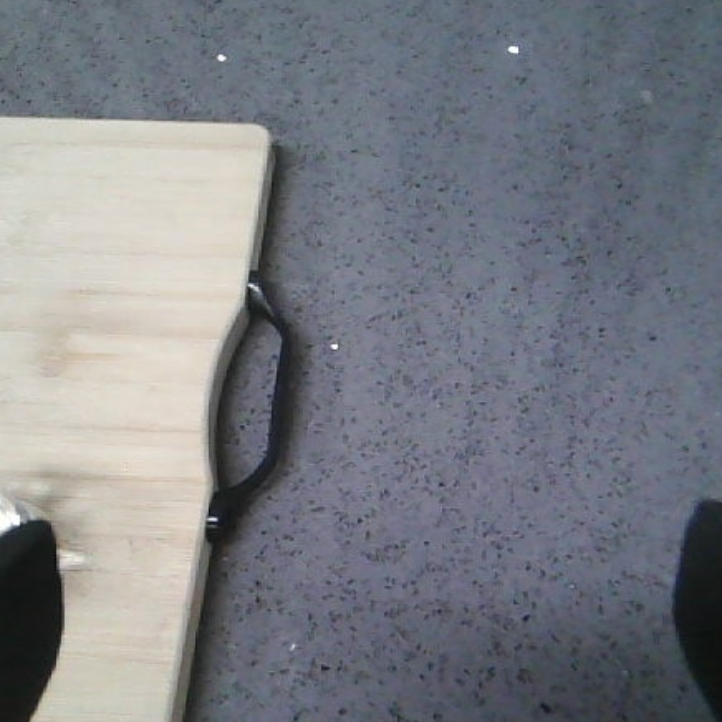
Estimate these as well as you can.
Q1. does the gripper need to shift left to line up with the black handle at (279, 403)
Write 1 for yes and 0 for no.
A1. 1

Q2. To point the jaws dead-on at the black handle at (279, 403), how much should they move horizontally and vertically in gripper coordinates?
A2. left 3.5 centimetres / down 5.6 centimetres

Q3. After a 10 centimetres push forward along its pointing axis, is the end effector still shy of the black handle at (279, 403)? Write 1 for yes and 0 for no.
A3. 1

